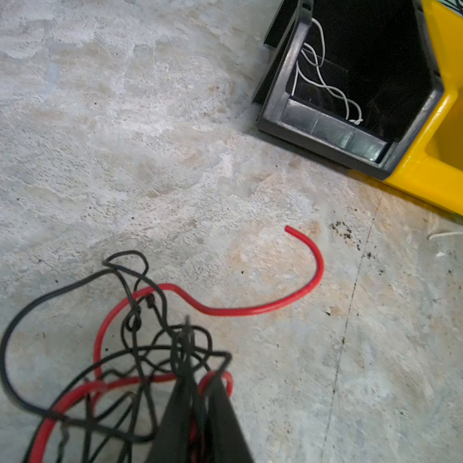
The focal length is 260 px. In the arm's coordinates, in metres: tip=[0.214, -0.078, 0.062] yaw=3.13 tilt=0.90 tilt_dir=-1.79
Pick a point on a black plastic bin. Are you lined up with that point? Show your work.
Black plastic bin: at (379, 65)
Going straight down, the gripper lands at: (192, 388)
Gap right in the image ≈ 0.194 m
Gap up in the image ≈ 0.256 m
Image right, in the arm's axes = (cos(yaw), sin(yaw)) = (cos(3.13), sin(3.13)) = (-1.000, 0.012)
Image up, in the arm's axes = (-sin(yaw), cos(yaw)) = (-0.012, -1.000)
Move = gap right × image right + gap up × image up = 0.194 × (-1.000, 0.012) + 0.256 × (-0.012, -1.000) = (-0.197, -0.254) m
Goal = tip + move = (0.214, -0.078) + (-0.197, -0.254) = (0.017, -0.332) m
Length of the move = √((-0.197)² + (-0.254)²) = 0.321 m
Lined up (within 0.02 m)? 0.321 ≥ 0.02, so no
